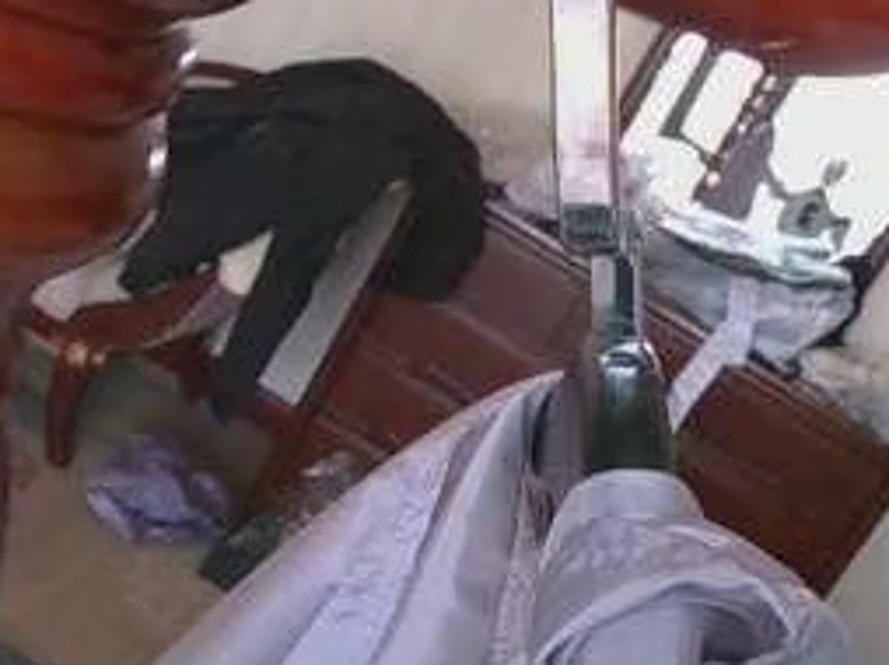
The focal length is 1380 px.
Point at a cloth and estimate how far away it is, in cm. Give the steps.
Position in the image: (292, 152)
Endpoints: (136, 292), (450, 122)
Size in the image = √((450 - 136)² + (292 - 122)²) = 357 px
True size ≈ 69.2 cm
Distance = focal length × true size / size in the image = 1380 × 69.2 / 357 = 267.5 cm
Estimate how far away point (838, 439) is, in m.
2.808
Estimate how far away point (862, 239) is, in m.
3.149
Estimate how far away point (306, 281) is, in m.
2.546
